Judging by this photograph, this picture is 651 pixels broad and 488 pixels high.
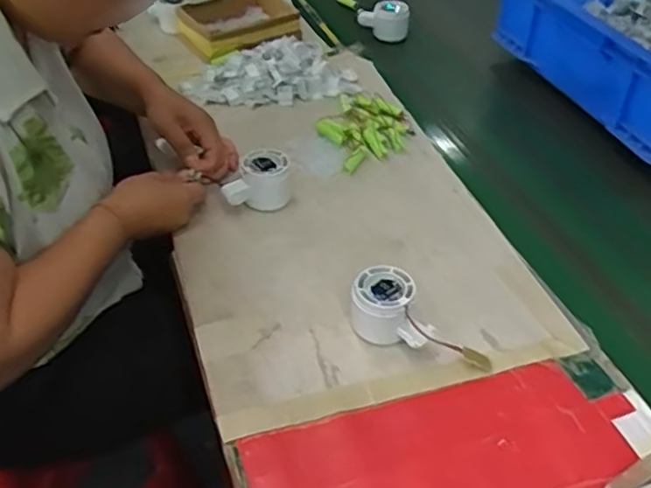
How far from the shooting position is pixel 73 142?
0.72 meters

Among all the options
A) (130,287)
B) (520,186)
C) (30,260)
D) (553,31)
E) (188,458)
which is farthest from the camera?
(520,186)

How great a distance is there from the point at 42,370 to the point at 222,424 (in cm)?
26.8

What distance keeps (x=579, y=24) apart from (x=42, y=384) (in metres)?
0.81

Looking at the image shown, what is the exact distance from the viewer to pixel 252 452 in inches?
20.92

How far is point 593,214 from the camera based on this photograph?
110.6 cm

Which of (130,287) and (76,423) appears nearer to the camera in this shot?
(76,423)

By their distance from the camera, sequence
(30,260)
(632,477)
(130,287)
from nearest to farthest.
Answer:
(632,477), (30,260), (130,287)

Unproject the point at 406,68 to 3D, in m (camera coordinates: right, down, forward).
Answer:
(0.143, -0.310, 1.182)

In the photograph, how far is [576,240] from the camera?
1.16 meters

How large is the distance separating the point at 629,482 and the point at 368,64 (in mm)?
681

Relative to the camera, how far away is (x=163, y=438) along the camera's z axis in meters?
1.03

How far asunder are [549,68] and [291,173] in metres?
0.46

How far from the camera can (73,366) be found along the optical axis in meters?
0.74

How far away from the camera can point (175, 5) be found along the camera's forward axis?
3.502 feet

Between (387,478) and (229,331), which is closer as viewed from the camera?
(387,478)

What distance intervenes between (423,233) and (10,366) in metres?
0.43

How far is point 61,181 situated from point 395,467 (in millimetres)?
394

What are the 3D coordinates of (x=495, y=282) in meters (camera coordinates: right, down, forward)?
(0.182, 0.041, 0.716)

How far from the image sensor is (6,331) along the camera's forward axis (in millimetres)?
554

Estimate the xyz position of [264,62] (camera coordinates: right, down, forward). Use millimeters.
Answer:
(-87, -259, 955)

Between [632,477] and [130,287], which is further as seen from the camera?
[130,287]

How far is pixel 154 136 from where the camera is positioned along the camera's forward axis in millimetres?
857
